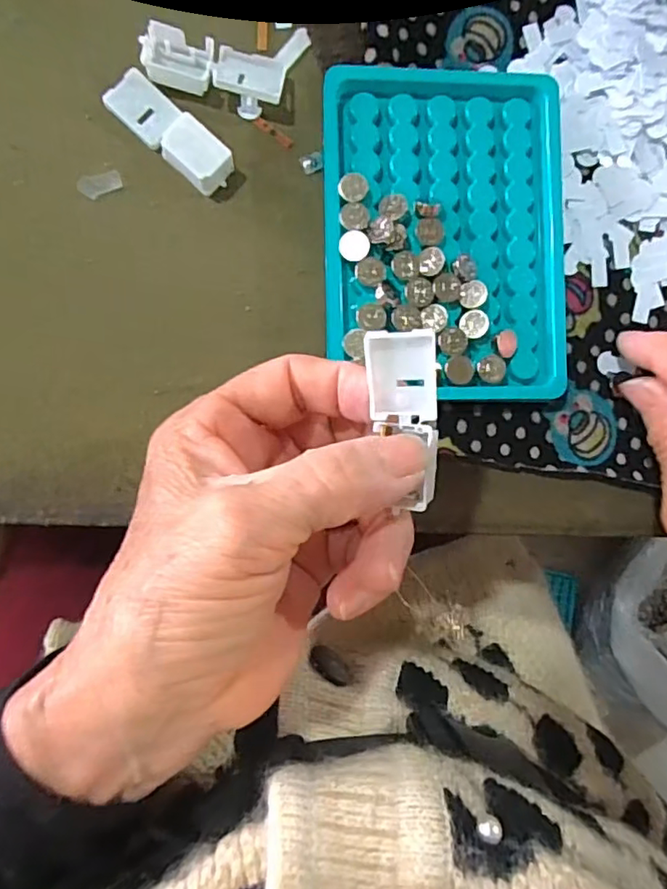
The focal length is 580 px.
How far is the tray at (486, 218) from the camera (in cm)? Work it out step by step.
Edge pixels: (443, 71), (443, 402)
True size: about 13.4 cm
Size in the image = 402 - 71 = 331 px
Distance = focal length * true size / size in the image = 580 * 13.4 / 331 = 23.5 cm
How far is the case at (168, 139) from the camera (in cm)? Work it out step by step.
Edge pixels: (112, 87), (226, 186)
True size: about 6.0 cm
Size in the image = sqrt((226 - 112)^2 + (186 - 87)^2) = 151 px
Distance = focal length * true size / size in the image = 580 * 6.0 / 151 = 23.0 cm
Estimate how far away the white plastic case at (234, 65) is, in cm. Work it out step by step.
Edge pixels: (138, 39), (308, 49)
True size: about 6.9 cm
Size in the image = sqrt((308 - 138)^2 + (49 - 39)^2) = 170 px
Distance = focal length * true size / size in the image = 580 * 6.9 / 170 = 23.5 cm
